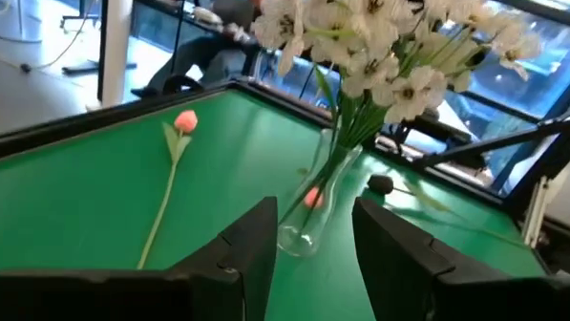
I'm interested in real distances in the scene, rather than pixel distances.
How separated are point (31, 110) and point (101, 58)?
587 millimetres

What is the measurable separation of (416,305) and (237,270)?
37mm

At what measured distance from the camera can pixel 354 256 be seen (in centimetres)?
40.1

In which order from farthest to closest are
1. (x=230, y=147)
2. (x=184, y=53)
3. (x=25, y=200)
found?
(x=184, y=53) → (x=230, y=147) → (x=25, y=200)

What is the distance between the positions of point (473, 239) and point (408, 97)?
437 millimetres

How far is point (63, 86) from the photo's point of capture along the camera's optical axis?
8.260ft

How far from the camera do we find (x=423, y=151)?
2.718 ft

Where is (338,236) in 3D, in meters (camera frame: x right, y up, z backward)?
(0.073, -0.104, -0.425)

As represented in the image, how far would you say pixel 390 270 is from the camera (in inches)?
2.96

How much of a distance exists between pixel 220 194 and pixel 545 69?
11.216 feet

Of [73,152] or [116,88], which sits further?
[116,88]

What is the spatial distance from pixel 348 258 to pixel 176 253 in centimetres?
21.0

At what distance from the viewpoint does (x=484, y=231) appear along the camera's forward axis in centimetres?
59.4

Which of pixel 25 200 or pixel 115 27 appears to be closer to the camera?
pixel 25 200

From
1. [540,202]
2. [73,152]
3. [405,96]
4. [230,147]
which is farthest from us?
[540,202]

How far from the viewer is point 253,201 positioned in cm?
42.9

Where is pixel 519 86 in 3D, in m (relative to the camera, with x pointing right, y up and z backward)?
(2.168, 0.683, -2.854)

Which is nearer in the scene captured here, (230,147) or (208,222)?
(208,222)

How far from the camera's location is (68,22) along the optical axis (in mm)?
3756

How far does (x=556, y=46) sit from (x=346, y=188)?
320.2 cm

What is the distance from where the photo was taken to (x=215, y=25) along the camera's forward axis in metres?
2.303

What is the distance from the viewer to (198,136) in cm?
53.1

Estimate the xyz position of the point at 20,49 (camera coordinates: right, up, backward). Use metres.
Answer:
(-2.469, 1.038, -2.814)
